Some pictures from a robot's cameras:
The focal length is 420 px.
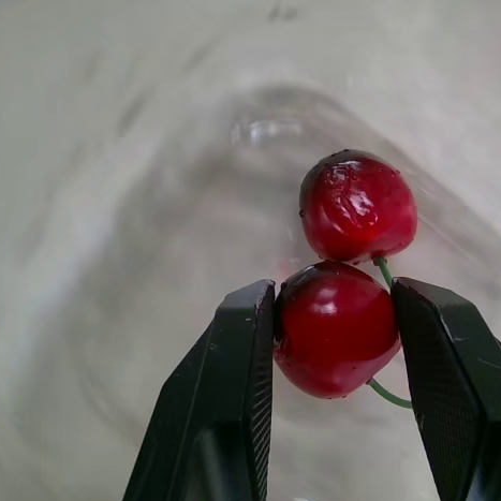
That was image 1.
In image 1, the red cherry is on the right.
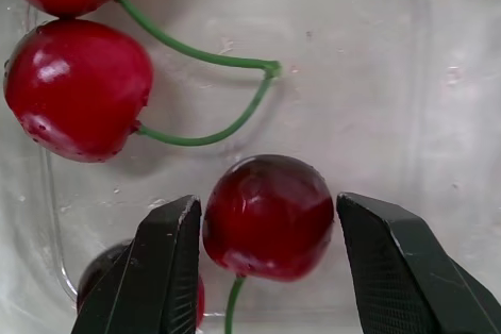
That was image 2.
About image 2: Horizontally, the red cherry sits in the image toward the left.
